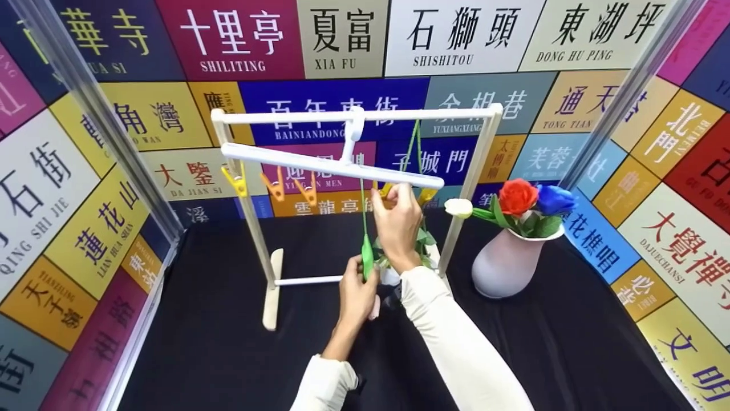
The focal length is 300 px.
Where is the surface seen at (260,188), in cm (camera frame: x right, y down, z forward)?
(-28.7, -6.4, 88.5)

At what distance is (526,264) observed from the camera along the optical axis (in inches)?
25.13

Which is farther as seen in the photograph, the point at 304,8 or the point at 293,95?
the point at 293,95

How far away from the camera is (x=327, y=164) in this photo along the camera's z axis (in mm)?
488

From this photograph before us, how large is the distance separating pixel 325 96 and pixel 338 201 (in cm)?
33.9

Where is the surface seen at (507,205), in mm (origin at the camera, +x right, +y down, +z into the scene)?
(279, -9, 562)

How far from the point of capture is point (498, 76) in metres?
0.695

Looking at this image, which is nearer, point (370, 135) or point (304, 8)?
point (304, 8)

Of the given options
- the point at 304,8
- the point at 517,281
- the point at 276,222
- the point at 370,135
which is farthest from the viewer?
the point at 276,222

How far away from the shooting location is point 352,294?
20.80 inches

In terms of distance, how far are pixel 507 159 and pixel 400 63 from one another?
45.3 centimetres

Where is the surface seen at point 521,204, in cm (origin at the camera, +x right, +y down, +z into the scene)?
(29.7, -1.1, 54.4)

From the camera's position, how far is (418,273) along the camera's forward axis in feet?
1.482

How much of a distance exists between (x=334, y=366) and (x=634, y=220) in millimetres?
822

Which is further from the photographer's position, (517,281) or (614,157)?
(614,157)

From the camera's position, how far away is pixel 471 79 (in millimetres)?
691

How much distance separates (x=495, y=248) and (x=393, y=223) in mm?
292

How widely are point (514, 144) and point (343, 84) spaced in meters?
0.510

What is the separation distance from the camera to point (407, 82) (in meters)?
0.672

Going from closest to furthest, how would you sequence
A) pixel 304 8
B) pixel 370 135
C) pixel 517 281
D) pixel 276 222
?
pixel 304 8, pixel 517 281, pixel 370 135, pixel 276 222

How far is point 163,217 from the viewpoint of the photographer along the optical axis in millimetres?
866

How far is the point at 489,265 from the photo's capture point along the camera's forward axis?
2.178ft

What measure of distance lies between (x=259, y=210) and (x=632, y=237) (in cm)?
101.9
